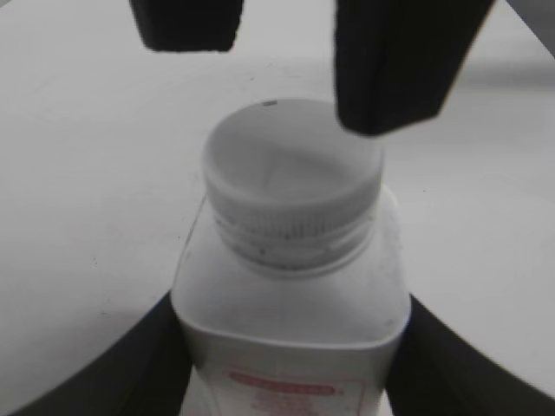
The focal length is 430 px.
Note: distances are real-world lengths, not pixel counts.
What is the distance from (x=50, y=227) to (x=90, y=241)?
2.2 cm

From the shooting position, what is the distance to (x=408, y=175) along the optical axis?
227mm

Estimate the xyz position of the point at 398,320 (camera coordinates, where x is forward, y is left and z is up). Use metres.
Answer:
(0.100, -0.028, -0.029)

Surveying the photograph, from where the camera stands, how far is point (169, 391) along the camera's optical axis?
0.319ft

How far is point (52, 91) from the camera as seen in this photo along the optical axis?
28.1 centimetres

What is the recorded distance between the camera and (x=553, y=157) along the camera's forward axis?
240 mm

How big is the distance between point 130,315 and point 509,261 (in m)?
0.16

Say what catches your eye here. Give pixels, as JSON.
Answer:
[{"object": "bottle", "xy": [290, 303]}, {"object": "cap", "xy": [290, 178]}]

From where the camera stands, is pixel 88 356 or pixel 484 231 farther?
pixel 484 231

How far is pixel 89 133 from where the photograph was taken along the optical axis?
25.0 cm

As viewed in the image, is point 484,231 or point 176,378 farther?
point 484,231

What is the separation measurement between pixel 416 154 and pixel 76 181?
0.600 feet

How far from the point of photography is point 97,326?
6.42 inches

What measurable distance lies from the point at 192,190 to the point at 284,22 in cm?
21.7

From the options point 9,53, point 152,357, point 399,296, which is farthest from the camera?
point 9,53

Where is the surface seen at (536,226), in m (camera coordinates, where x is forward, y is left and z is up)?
(0.203, -0.122, -0.015)

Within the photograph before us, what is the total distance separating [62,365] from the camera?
0.498ft

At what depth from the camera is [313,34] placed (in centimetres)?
35.2
